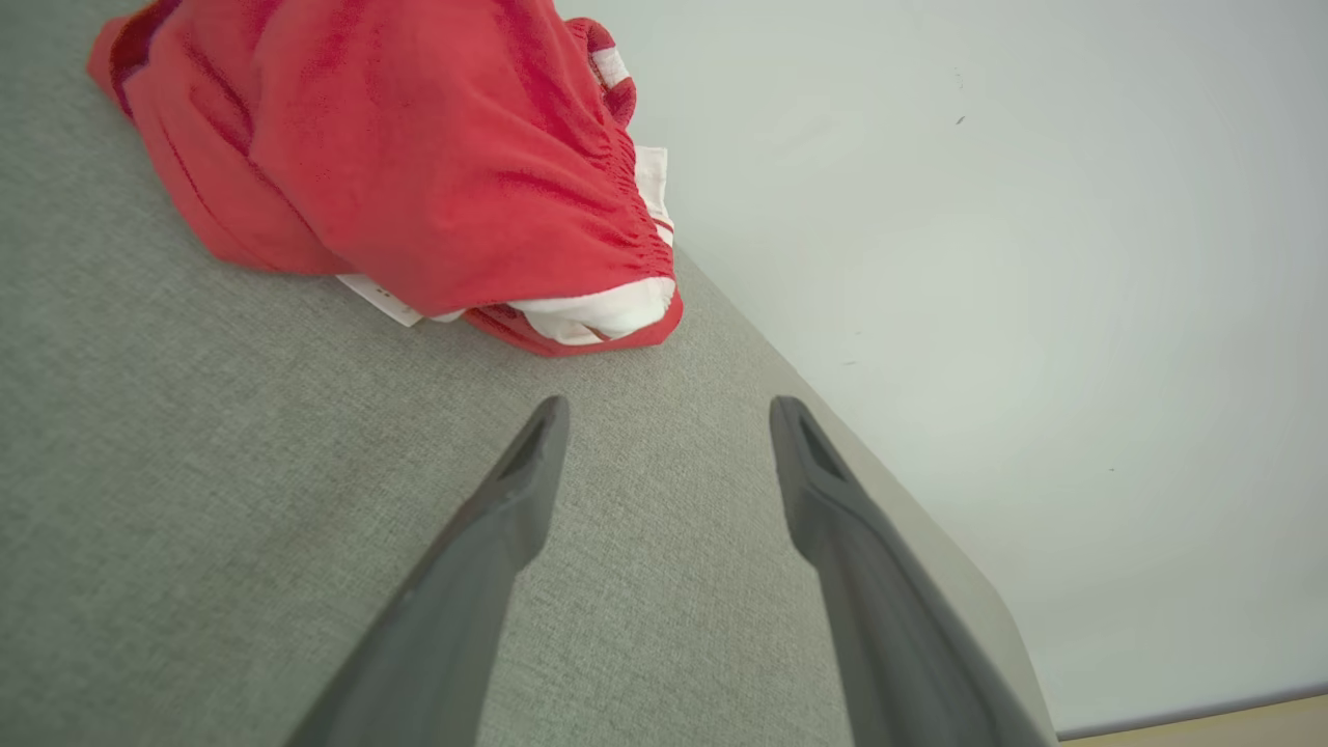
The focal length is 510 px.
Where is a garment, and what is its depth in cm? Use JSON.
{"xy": [416, 167], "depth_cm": 12.7}
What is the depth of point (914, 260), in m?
0.55
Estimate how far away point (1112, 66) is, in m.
0.42
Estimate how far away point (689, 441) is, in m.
0.26
